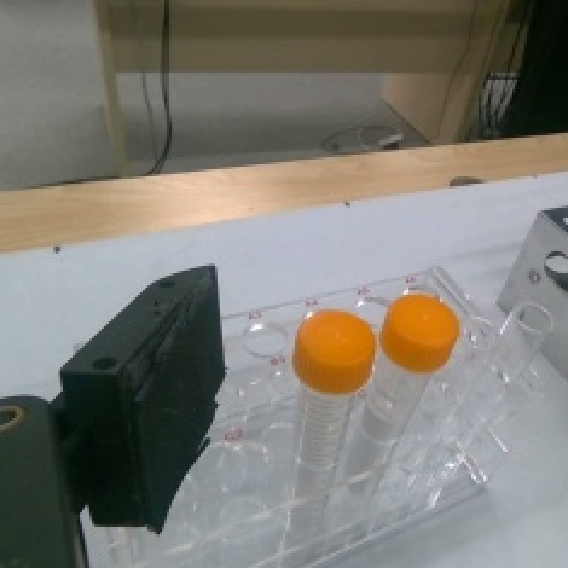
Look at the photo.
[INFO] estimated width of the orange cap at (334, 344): 1.9 centimetres
